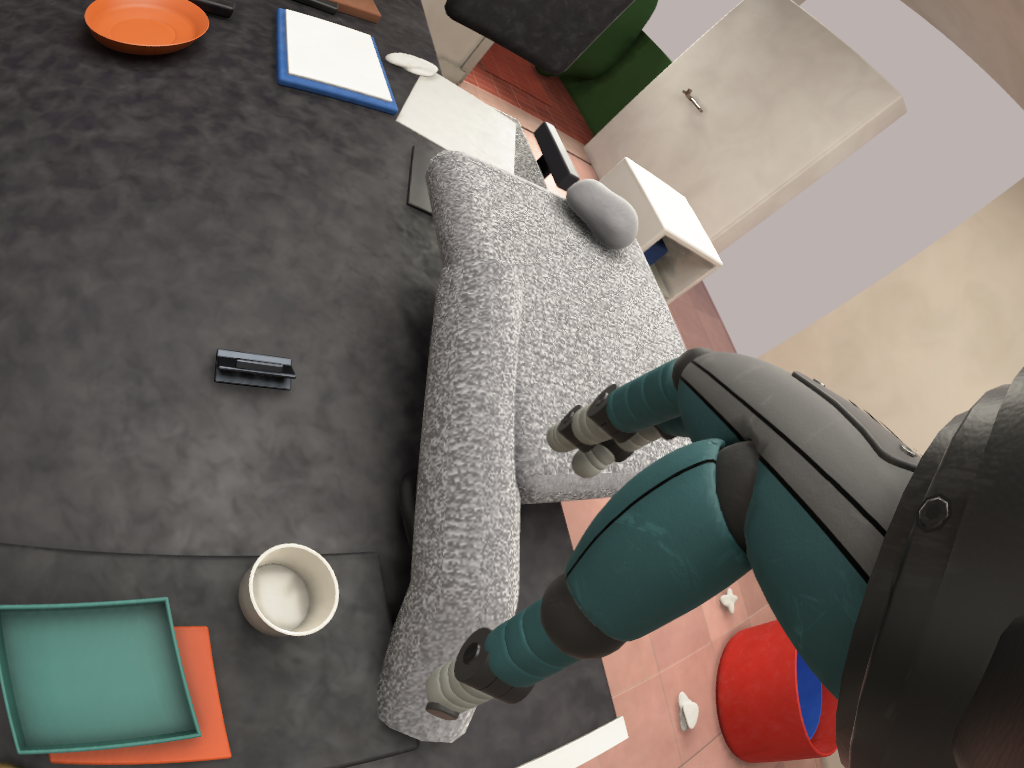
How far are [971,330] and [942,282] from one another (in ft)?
1.082

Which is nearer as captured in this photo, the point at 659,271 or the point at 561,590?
the point at 561,590

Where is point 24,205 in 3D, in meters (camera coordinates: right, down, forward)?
(-0.654, -0.239, 0.422)

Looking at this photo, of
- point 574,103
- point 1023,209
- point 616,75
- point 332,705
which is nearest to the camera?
point 332,705

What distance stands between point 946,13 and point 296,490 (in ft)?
13.541

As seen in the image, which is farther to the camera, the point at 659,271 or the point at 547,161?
the point at 659,271

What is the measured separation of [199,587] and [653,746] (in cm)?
188.3

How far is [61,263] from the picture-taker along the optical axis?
443 millimetres

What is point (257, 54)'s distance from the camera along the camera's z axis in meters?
0.856

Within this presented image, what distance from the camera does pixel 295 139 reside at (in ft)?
2.654

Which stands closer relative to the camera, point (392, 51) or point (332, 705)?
point (332, 705)

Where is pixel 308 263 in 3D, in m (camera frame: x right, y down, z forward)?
(-0.305, -0.181, 0.704)

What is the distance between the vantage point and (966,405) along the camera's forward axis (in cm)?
198.1

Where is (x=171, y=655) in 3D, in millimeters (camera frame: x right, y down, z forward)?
(-312, 249, 343)

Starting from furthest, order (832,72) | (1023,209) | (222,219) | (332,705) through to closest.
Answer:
(832,72) > (1023,209) > (222,219) > (332,705)

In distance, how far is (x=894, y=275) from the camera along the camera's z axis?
236.5 centimetres

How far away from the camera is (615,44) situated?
4136mm

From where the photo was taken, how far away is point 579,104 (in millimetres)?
4779

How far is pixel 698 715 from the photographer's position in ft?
5.845

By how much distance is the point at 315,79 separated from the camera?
2.918ft

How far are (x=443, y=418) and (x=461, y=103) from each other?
1115 mm

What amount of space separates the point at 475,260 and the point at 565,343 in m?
0.172

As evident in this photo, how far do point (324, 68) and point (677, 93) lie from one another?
10.955ft
